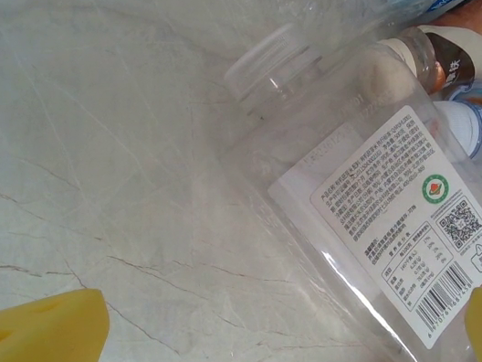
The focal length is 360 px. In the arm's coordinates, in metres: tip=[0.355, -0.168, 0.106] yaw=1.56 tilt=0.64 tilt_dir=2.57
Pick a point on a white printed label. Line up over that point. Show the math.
White printed label: pixel (389, 235)
Where the gripper would land: (220, 258)
Offset right in the image ≈ 0.058 m
Offset up in the image ≈ 0.013 m
Image right, in the arm's axes = (cos(yaw), sin(yaw)) = (cos(1.56), sin(1.56)) = (0.011, 1.000)
Image up, in the arm's axes = (-sin(yaw), cos(yaw)) = (-1.000, 0.011)
Move = offset right · image right + offset up · image up = 0.058 · (0.011, 1.000) + 0.013 · (-1.000, 0.011) = (-0.012, 0.058) m
Target = tip + move = (0.355, -0.168) + (-0.012, 0.058) = (0.343, -0.110) m
Length of the move = √((-0.012)² + 0.058²) = 0.059 m
Already lined up (within 0.02 m)? 0.059 ≥ 0.02, so no
